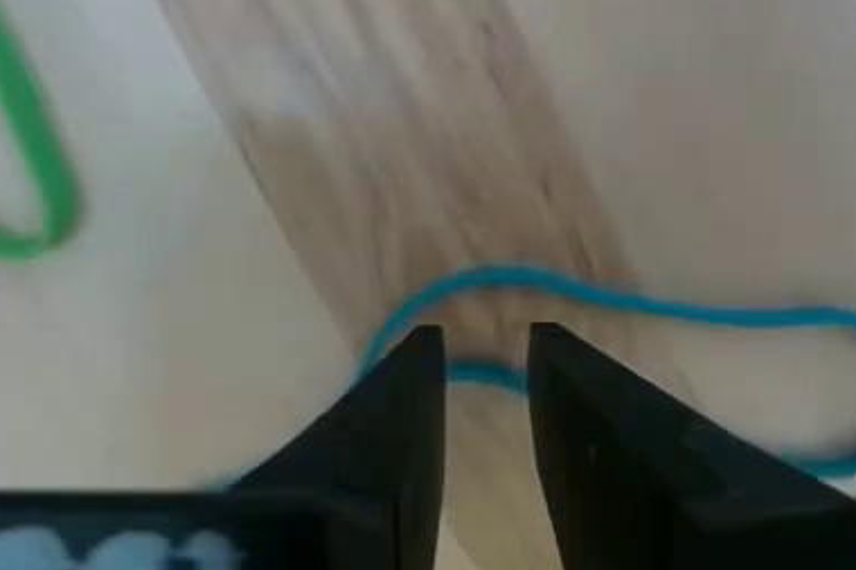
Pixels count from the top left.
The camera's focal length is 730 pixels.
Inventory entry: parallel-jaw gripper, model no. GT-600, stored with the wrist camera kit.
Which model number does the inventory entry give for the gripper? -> GT-600
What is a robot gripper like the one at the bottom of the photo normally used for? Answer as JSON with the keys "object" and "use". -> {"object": "gripper", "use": "grasping and holding objects"}
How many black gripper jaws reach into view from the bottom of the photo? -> Two
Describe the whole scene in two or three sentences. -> A dark gripper reaches in from the bottom over a pale surface with a brown, wood-grained strip running across it. A thin blue cord-like band curves across the middle and right, passing behind the gripper, and part of a green band shows at the upper left. The picture is rather blurry.
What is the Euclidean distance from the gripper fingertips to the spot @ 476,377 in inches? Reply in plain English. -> The spot @ 476,377 is 0.4 inches away.
